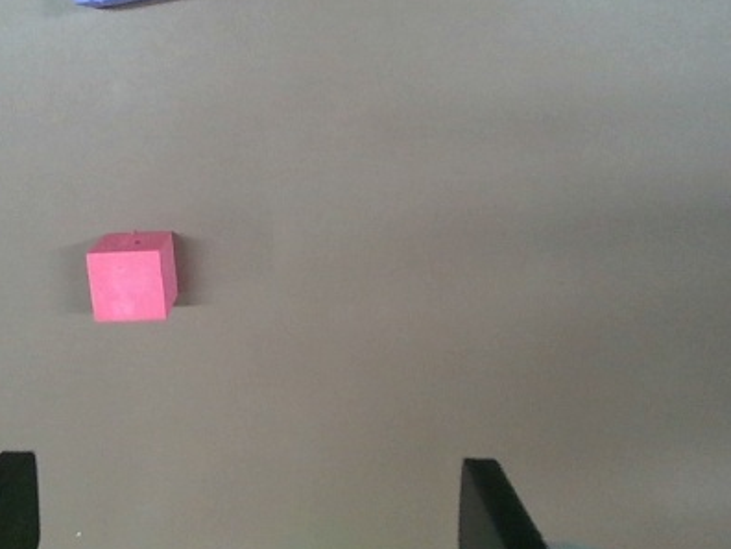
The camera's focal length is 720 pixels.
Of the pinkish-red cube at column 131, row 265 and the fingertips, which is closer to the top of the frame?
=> The pinkish-red cube at column 131, row 265 is nearer the top of the frame than the fingertips.
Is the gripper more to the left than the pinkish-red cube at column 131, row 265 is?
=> No
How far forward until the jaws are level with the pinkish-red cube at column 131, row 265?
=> It's 41.4 cm.
